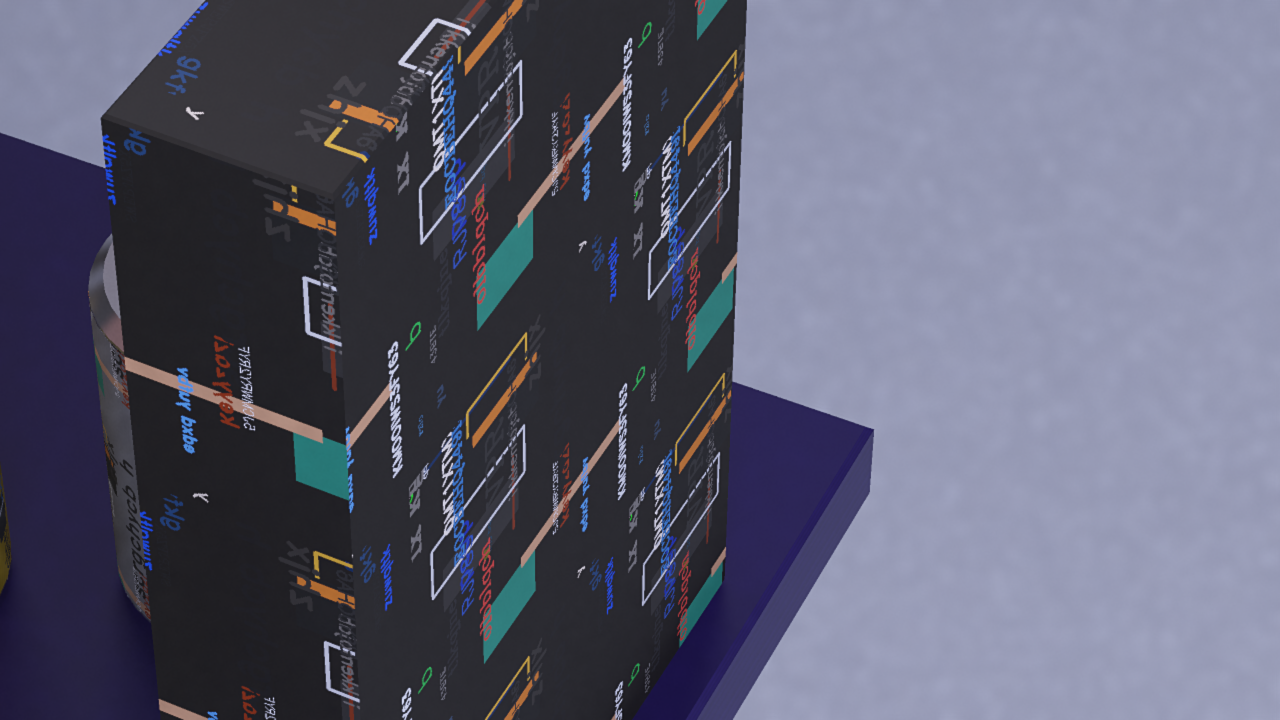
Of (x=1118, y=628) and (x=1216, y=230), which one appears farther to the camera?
(x=1216, y=230)

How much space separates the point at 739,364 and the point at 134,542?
1.348 metres

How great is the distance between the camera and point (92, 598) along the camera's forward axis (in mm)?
1168

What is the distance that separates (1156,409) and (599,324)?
1.472m

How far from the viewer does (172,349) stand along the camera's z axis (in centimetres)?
89.5

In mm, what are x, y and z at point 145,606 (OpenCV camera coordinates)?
(-132, 66, 1154)

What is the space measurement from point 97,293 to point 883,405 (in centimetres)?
138.1

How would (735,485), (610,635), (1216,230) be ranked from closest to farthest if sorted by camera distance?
(610,635) → (735,485) → (1216,230)

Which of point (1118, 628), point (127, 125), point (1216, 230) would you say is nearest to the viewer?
point (127, 125)

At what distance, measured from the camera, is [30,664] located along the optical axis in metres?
1.151

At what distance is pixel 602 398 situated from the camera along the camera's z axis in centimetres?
103.0

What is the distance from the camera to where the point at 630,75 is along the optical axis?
97.3 centimetres

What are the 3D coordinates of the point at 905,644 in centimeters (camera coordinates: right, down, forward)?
(14.3, 15.3, 232.1)

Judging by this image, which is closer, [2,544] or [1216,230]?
[2,544]

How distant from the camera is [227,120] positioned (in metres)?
0.856

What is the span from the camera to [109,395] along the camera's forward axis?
1.107 metres

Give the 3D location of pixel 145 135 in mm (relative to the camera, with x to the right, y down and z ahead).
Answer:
(-98, -45, 855)

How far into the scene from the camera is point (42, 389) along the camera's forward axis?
1.225 metres

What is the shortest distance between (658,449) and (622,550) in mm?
27

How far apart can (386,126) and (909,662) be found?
4.868 ft

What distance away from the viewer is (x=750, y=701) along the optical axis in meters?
2.291

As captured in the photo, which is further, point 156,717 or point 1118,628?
point 1118,628

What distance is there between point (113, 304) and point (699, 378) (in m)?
0.150
